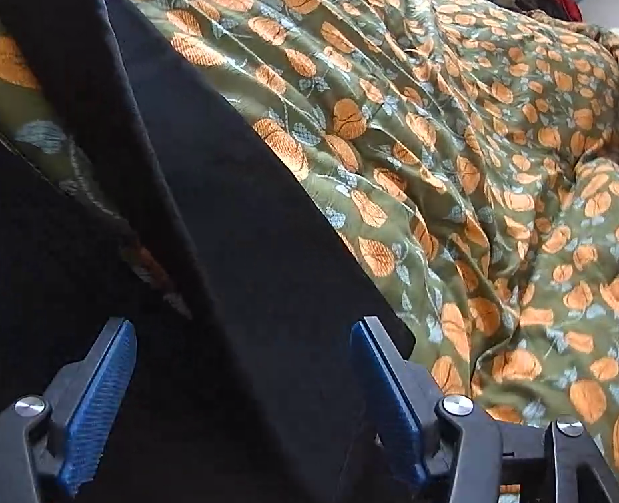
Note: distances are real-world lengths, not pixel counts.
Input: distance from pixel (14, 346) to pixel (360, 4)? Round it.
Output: 0.46 meters
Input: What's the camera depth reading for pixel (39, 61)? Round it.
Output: 0.13 meters
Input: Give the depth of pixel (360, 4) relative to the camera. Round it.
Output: 0.40 meters
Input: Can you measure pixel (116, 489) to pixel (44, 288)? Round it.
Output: 0.07 meters
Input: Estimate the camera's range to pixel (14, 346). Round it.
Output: 0.11 meters
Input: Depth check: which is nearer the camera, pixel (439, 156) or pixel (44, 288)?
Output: pixel (44, 288)
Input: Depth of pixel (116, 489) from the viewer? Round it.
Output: 0.11 meters
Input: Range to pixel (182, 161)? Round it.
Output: 0.15 meters
